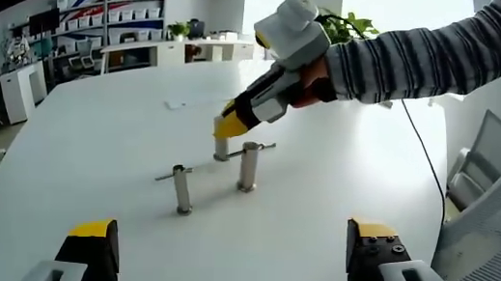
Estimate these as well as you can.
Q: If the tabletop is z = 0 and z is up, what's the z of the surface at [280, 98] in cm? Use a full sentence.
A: The surface at [280, 98] is 12.1 cm above the tabletop.
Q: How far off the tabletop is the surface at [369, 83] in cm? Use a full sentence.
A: Measured up from the tabletop, the surface at [369, 83] is at 15.9 cm.
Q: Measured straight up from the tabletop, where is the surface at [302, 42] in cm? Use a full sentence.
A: Relative to the tabletop, the height of the surface at [302, 42] is 18.5 cm.
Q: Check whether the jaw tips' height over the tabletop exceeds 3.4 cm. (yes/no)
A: yes
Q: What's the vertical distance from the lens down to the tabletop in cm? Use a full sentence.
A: The lens's height over the tabletop is 18.9 cm.
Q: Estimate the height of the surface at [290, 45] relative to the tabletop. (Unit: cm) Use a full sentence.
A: Measured up from the tabletop, the surface at [290, 45] is at 18.0 cm.
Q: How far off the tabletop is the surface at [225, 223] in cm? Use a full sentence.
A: Measured up from the tabletop, the surface at [225, 223] is at 0.0 cm.
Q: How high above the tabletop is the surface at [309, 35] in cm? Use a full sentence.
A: The surface at [309, 35] is 19.4 cm above the tabletop.
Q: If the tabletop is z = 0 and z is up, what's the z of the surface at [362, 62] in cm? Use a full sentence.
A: Measured up from the tabletop, the surface at [362, 62] is at 17.9 cm.
